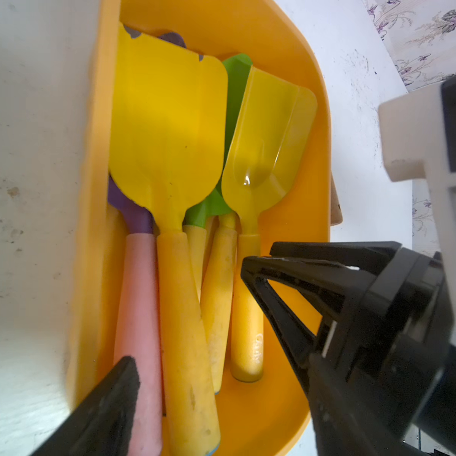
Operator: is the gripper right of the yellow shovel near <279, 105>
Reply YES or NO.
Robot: NO
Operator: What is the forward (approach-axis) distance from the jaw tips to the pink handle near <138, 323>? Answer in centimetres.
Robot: 3.4 centimeters
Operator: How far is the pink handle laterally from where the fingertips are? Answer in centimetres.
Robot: left by 4.7 centimeters
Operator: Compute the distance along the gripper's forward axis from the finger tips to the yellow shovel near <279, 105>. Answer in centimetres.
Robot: 14.2 centimeters
